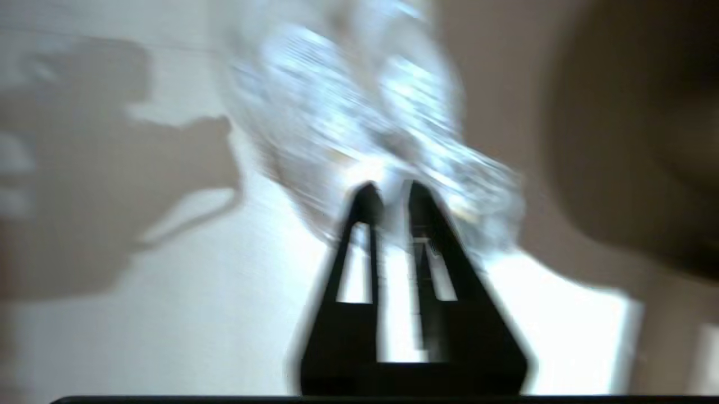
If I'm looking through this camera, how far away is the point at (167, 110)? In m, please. 0.355 meters
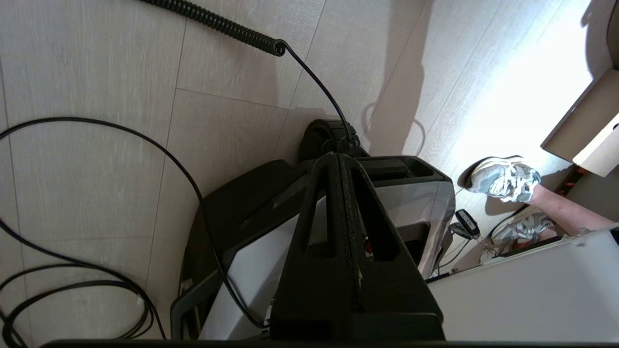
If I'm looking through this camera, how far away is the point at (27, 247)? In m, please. 0.561 meters
